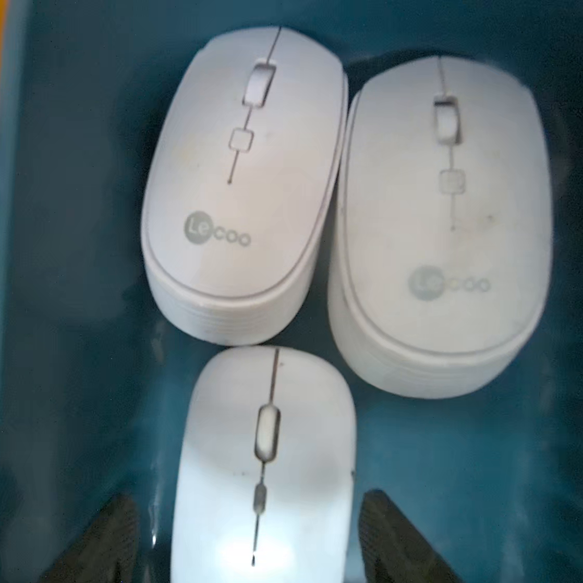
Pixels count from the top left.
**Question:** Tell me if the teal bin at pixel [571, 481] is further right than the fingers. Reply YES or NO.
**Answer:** YES.

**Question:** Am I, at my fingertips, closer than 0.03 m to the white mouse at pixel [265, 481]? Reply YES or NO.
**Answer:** YES.

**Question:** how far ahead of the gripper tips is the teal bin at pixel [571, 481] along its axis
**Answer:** I'd say 1.3 cm.

